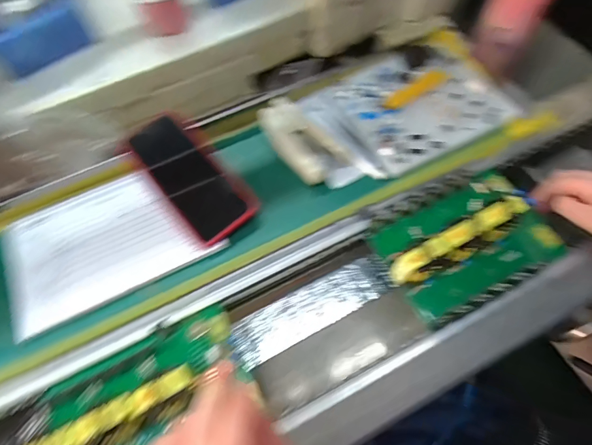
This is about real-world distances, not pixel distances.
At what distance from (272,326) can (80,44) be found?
0.438m

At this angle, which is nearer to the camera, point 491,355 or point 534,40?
point 491,355

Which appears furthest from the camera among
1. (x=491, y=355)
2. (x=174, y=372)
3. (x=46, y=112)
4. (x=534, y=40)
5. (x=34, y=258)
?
(x=534, y=40)

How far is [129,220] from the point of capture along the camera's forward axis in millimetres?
392

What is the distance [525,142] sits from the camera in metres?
0.443

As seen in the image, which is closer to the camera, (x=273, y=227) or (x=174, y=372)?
(x=174, y=372)

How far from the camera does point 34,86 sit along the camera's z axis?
46.1cm

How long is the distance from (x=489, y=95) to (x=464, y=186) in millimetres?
130

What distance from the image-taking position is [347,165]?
42.6 cm

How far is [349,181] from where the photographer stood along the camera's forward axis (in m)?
0.425

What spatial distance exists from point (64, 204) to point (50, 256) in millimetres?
60

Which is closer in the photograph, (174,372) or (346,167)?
(174,372)

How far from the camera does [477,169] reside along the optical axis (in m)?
0.431

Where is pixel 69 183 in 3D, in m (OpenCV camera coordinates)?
(-0.260, -0.045, 0.419)

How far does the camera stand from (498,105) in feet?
1.477

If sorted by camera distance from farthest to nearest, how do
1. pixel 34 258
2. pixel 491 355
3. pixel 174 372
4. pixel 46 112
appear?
pixel 46 112 → pixel 34 258 → pixel 491 355 → pixel 174 372

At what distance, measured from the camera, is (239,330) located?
0.458 m

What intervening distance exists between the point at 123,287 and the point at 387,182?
0.304 meters

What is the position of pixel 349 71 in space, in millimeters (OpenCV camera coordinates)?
(73, -203, 494)

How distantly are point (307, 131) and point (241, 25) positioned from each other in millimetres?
224

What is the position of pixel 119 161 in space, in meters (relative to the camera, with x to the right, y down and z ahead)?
(-0.198, -0.068, 0.410)

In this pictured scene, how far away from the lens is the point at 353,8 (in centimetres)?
51.5

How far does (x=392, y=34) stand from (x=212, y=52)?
29.8 centimetres
